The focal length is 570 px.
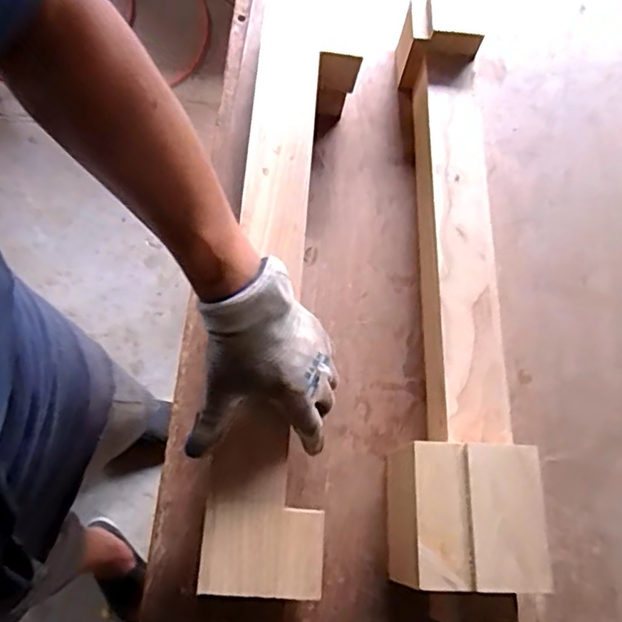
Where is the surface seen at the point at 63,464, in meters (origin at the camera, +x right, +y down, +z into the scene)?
(-0.276, 0.171, 0.638)

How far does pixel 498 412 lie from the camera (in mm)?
556

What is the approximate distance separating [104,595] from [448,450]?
962 mm

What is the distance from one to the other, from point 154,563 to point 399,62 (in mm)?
663

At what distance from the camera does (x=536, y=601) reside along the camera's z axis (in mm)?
557

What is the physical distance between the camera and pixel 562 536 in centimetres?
58.3

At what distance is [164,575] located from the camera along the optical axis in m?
0.541

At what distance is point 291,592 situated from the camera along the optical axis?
471 millimetres

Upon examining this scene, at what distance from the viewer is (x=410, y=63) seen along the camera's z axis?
0.733m

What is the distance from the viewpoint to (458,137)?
67.3 centimetres

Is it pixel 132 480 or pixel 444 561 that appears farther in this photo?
pixel 132 480

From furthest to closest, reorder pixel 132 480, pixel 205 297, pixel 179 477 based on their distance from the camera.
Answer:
pixel 132 480 → pixel 179 477 → pixel 205 297

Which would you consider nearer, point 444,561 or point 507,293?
point 444,561

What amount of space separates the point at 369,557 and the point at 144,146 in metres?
0.430

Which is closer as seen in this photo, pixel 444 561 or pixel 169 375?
pixel 444 561

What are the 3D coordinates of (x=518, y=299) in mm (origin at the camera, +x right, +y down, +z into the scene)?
(244, -13, 675)

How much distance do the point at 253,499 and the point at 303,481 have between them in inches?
4.06

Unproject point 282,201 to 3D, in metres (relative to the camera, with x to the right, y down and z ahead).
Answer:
(-0.029, -0.110, 0.577)

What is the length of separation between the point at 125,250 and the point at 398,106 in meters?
0.869

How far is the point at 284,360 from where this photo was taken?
46.7 cm

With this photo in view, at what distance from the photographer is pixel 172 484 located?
22.07 inches

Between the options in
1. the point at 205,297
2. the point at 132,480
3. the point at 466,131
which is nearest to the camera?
the point at 205,297

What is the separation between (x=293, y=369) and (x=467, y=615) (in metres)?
0.257
